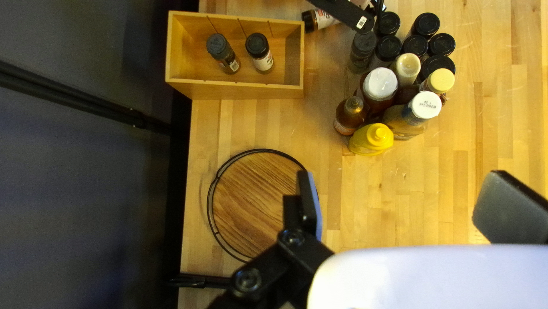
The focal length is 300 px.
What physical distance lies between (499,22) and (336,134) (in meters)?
0.41

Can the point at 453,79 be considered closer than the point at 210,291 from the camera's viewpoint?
Yes

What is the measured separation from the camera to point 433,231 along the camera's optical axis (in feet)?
2.02

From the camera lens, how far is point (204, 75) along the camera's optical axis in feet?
2.32

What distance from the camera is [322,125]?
0.67 metres

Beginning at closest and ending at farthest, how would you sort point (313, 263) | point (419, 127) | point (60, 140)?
point (313, 263)
point (419, 127)
point (60, 140)

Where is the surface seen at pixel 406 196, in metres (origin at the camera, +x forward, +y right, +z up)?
(0.630, 0.282, -0.076)

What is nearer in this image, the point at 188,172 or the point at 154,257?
the point at 188,172

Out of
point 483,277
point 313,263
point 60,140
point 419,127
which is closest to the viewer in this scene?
point 483,277

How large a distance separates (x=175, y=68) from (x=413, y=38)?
1.542 ft

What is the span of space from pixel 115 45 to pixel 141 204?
1.284 ft

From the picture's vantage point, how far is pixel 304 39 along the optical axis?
2.266 feet

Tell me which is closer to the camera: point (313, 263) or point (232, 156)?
point (313, 263)

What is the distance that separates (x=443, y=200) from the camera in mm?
618

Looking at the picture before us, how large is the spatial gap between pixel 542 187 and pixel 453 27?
37.3 centimetres

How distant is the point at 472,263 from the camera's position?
0.07m

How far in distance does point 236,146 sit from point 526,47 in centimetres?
64.7

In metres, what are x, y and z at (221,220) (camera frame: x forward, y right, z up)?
(0.658, -0.113, -0.133)

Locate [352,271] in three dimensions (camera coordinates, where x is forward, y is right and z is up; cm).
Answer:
(7.5, 2.0, -2.8)

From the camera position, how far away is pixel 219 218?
659mm

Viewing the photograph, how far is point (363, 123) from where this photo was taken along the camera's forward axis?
58.4cm

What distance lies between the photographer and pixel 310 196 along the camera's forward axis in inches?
4.79

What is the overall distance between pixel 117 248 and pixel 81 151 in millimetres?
243
